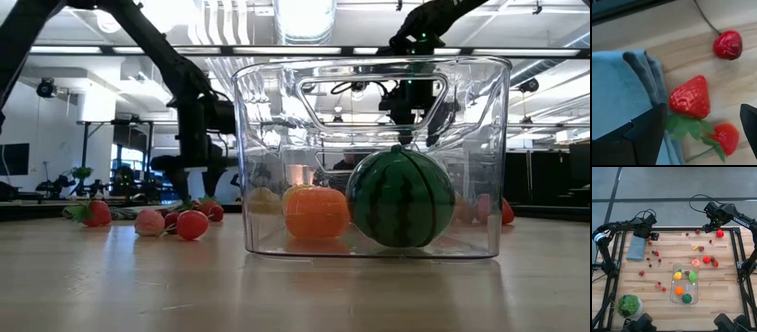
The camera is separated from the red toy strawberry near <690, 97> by 11 cm.
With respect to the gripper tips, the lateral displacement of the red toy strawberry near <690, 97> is 1 cm to the left.
